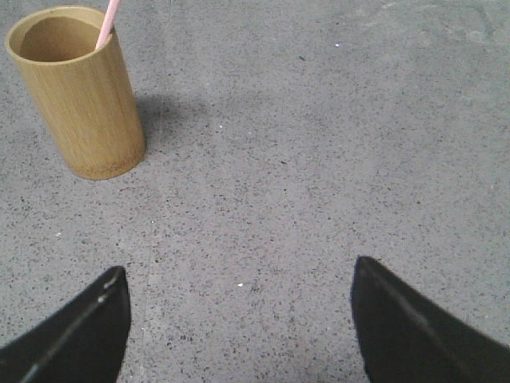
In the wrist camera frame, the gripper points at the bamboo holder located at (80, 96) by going up.
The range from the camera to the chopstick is 30.2 cm.
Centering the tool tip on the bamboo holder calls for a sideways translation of 12.2 cm left.
